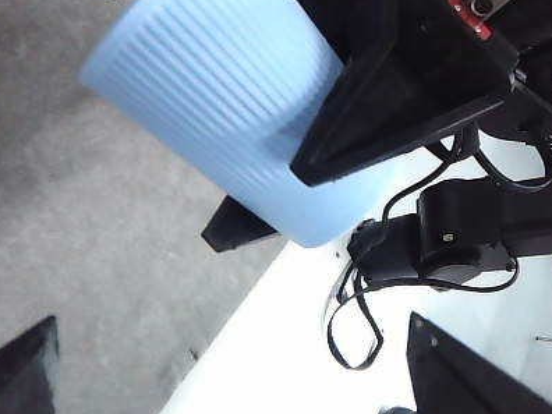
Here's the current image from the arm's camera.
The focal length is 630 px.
closer to camera (pixel (218, 379) vs pixel (140, 42)): pixel (140, 42)
sensor-to-held cup at (216, 101) distance (cm): 18.7
pixel (414, 137) camera distance (cm): 20.0
pixel (27, 381) depth value (cm): 10.2
